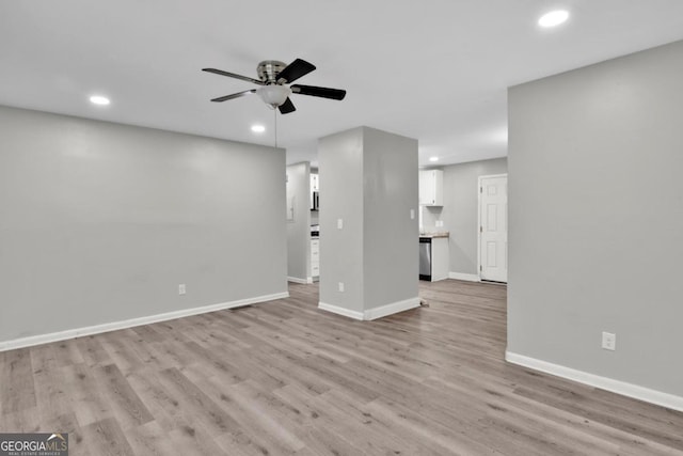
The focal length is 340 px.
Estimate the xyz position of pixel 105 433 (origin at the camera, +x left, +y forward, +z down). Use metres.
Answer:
(1.44, 2.08, 1.25)

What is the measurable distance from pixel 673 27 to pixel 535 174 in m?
1.20

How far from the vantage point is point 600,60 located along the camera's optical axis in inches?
101

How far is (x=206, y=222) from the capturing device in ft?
15.9

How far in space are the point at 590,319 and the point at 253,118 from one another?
3788 mm

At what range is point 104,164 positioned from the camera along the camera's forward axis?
405cm

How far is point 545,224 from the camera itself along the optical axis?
2887 millimetres

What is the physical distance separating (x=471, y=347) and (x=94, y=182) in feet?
14.9

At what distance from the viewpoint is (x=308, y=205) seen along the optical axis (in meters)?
6.82

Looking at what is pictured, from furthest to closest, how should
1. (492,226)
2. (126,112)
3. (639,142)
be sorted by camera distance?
(492,226)
(126,112)
(639,142)

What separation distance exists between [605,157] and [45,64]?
4302 millimetres

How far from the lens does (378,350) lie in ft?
11.1

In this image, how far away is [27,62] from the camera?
2.56 metres

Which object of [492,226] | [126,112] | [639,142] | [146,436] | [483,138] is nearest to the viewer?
[146,436]

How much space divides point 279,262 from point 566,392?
164 inches

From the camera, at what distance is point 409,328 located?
4074 millimetres

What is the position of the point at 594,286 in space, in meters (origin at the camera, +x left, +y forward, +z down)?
(-1.96, 2.64, 0.45)

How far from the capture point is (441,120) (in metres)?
4.11

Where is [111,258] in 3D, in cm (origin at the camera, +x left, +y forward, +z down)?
(275, 410, 37)

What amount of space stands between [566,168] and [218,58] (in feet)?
9.33

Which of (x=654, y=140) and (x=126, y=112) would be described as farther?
(x=126, y=112)

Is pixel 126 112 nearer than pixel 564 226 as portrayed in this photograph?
No

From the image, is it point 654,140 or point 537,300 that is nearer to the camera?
point 654,140
